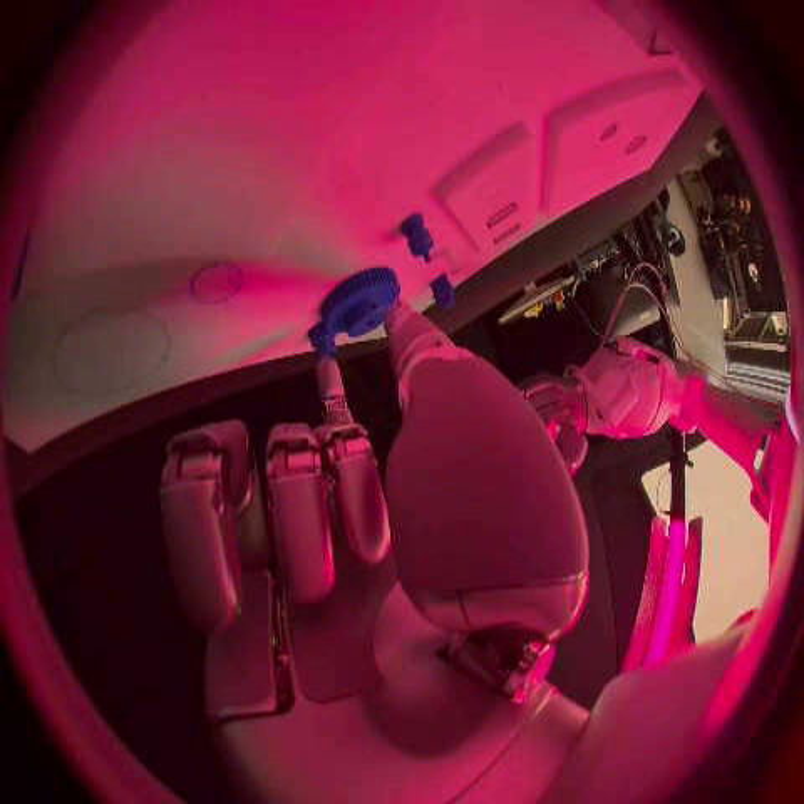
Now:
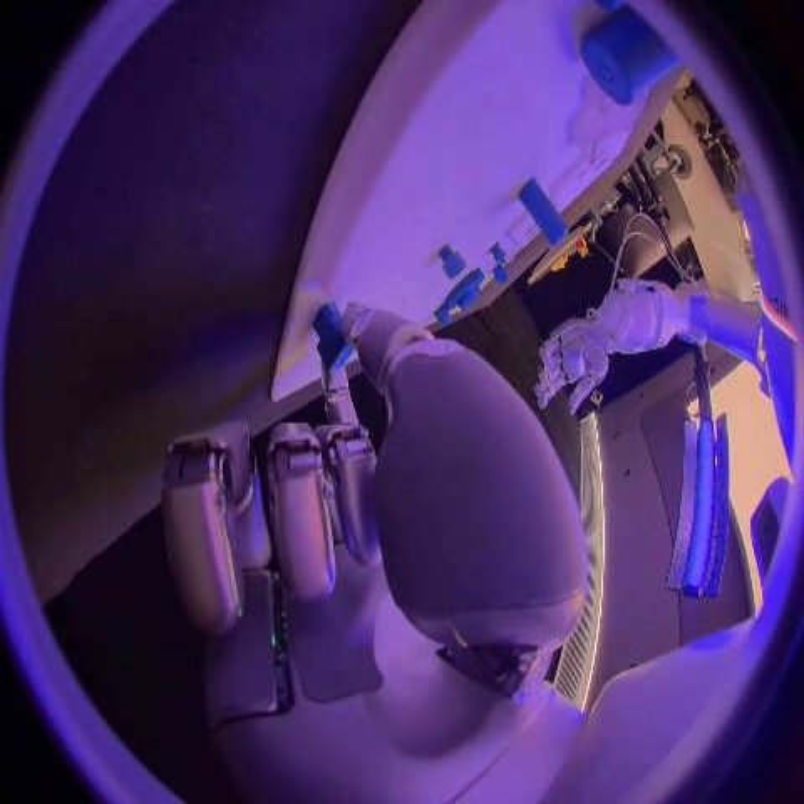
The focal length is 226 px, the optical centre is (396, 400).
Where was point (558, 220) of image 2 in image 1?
moved
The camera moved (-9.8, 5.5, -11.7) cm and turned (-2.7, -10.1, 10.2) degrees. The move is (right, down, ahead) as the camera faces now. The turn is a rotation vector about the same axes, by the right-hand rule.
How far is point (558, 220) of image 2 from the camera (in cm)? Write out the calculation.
Same point in image 1: it moved, so can't triangulate
Estimated depth ≈ 10.3 cm
